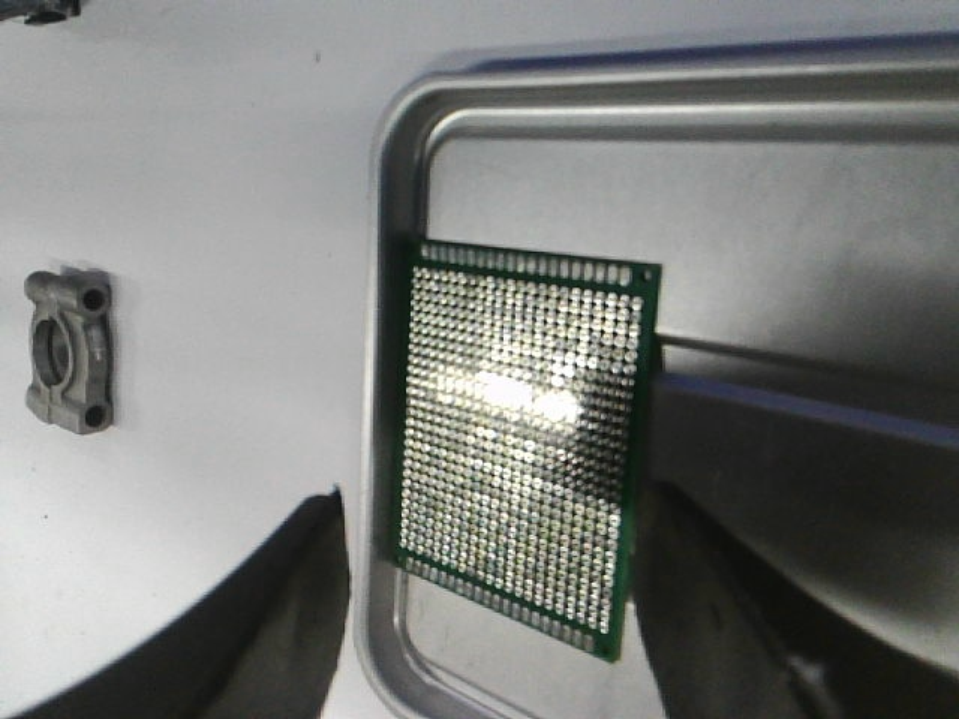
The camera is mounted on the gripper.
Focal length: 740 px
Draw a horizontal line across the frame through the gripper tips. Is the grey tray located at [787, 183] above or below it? Above
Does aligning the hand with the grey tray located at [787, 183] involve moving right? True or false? True
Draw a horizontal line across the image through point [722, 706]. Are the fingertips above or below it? Above
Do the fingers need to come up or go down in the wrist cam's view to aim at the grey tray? Up
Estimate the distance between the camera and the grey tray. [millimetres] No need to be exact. Approximately 120 mm
